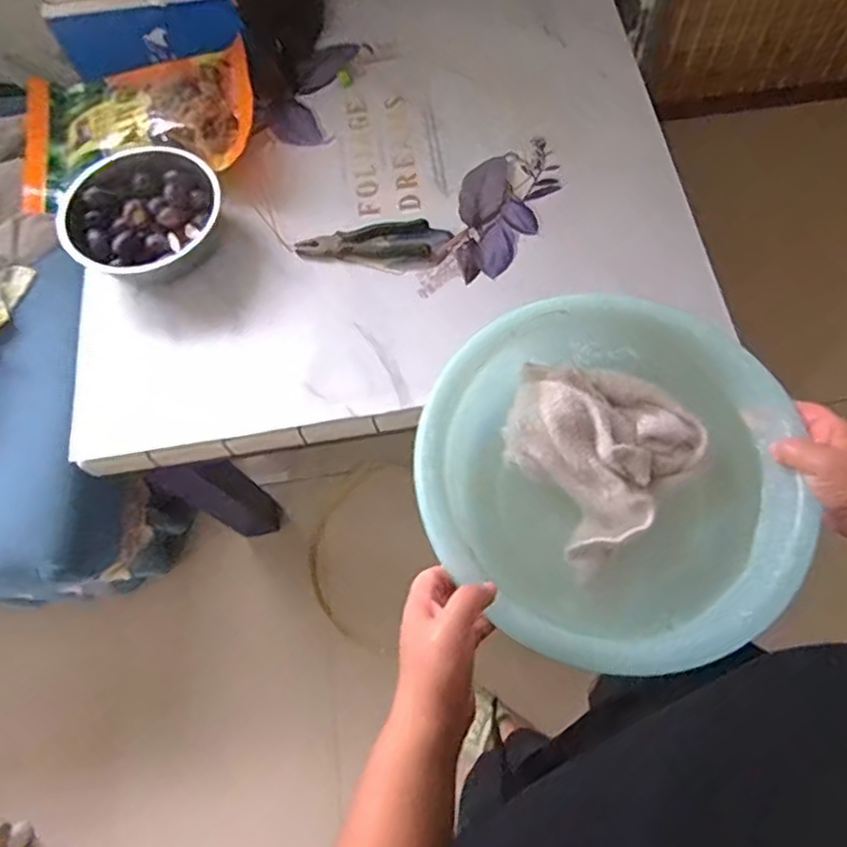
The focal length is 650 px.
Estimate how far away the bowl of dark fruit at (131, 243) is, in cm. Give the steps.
Edge pixels: (56, 211), (220, 211)
Real size ≈ 24.0 cm
Apparent size = 220 − 56 = 164 px
Distance = focal length × real size ÷ apparent size = 650 × 24.0 ÷ 164 = 95.1 cm
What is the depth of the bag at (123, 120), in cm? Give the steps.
Edge pixels: (23, 149), (254, 104)
Real size ≈ 37.0 cm
Apparent size = √((254 − 23)² + (149 − 104)²) = 235 px
Distance = focal length × real size ÷ apparent size = 650 × 37.0 ÷ 235 = 102.3 cm
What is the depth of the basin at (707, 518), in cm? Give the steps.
Edge pixels: (417, 503), (817, 503)
Real size ≈ 34.2 cm
Apparent size = 817 − 417 = 400 px
Distance = focal length × real size ÷ apparent size = 650 × 34.2 ÷ 400 = 55.6 cm
